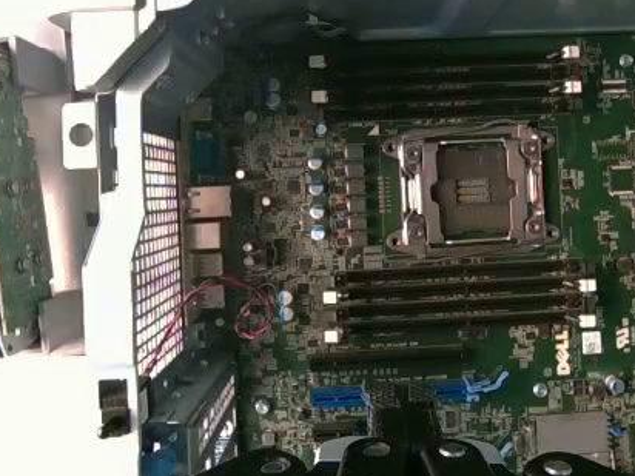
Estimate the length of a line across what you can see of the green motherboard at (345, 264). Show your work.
Real size: about 26.0 cm
Opposite edges: (190, 264), (632, 264)
Size in the image = 632 - 190 = 442 px
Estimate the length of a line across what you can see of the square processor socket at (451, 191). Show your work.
Real size: about 8.2 cm
Opposite edges: (403, 194), (542, 187)
Size in the image = sqrt((542 - 403)^2 + (194 - 187)^2) = 139 px
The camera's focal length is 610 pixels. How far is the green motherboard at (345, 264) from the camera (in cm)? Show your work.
Depth = focal length * real size / size in the image = 610 * 26.0 / 442 = 35.9 cm
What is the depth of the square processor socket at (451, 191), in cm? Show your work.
Depth = focal length * real size / size in the image = 610 * 8.2 / 139 = 36.0 cm
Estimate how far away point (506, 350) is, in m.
0.36
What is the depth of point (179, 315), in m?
0.31
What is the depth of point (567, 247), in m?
0.36
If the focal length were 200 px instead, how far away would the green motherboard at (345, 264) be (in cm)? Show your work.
Depth = focal length * real size / size in the image = 200 * 26.0 / 442 = 11.8 cm
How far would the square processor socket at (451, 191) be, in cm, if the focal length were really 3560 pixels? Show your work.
Depth = focal length * real size / size in the image = 3560 * 8.2 / 139 = 210.0 cm
